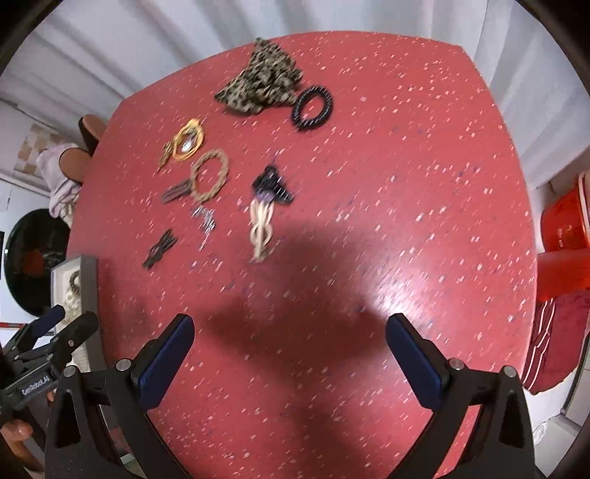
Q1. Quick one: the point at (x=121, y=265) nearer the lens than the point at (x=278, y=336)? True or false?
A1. False

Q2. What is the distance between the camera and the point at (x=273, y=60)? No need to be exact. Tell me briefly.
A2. 18 centimetres, roughly.

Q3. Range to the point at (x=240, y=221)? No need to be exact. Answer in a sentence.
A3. It's about 21 centimetres away.

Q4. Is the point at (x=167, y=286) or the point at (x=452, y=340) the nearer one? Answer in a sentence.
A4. The point at (x=452, y=340) is closer.

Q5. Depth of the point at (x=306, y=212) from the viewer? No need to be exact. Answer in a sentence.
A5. The depth is 19 centimetres.

